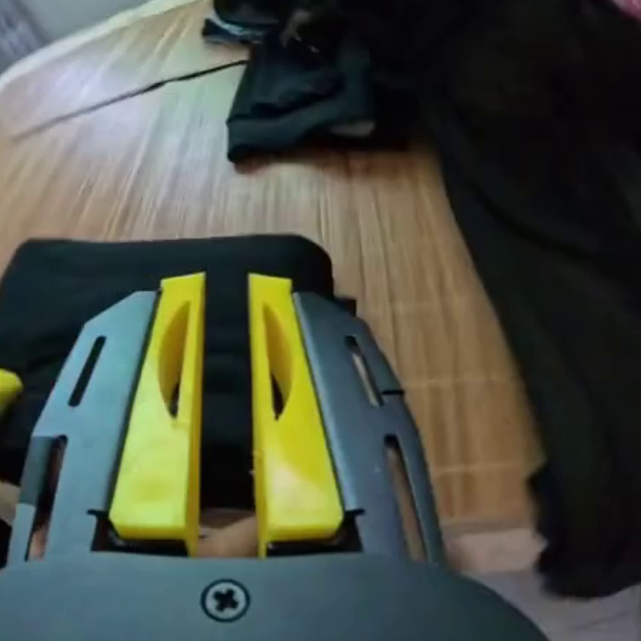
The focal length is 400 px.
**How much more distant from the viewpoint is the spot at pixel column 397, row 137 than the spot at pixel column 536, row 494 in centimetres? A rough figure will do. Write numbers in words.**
Twenty centimetres

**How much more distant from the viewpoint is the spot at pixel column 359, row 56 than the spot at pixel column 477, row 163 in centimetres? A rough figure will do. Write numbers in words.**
Ten centimetres

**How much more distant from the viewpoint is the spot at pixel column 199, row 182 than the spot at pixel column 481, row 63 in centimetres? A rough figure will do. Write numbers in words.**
Nineteen centimetres

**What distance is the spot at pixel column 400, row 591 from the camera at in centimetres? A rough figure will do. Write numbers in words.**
Five centimetres

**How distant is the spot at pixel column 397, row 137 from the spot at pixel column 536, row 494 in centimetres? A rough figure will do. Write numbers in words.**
Forty-two centimetres

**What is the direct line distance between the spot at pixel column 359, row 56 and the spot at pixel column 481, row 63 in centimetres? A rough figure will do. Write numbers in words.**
Twenty-one centimetres

